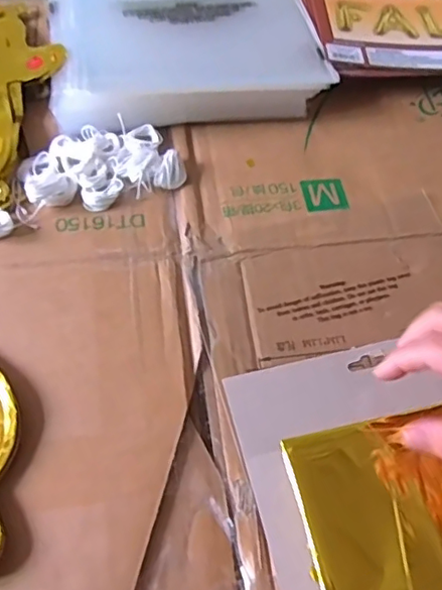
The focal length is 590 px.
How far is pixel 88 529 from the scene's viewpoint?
328mm

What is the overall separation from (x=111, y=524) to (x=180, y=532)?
3.9 cm

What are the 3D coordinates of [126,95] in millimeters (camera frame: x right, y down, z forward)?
(-73, -155, 477)

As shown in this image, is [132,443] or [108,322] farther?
[108,322]

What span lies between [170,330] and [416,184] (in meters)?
0.232

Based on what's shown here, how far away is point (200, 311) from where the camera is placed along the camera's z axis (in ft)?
1.335

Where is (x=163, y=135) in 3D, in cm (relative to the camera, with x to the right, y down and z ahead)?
(-4.7, -13.1, 50.4)

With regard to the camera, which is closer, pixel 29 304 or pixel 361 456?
pixel 361 456

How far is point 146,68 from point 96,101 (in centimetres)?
6.1

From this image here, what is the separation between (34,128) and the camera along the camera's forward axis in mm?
507

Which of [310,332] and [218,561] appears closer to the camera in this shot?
[218,561]

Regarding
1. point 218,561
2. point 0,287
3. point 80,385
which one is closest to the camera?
point 218,561

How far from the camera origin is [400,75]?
0.526m

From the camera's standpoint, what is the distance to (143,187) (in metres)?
0.461

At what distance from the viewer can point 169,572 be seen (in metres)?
0.320

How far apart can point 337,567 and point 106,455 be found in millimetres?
148

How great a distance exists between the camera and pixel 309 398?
0.619m

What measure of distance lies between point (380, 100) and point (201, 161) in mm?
177

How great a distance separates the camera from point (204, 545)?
12.91 inches

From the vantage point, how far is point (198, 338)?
395 millimetres

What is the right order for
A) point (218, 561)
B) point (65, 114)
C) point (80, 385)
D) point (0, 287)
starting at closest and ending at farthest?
point (218, 561)
point (80, 385)
point (0, 287)
point (65, 114)

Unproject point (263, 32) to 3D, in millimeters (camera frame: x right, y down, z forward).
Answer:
(38, -232, 540)

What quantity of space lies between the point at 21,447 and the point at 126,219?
18.3 cm
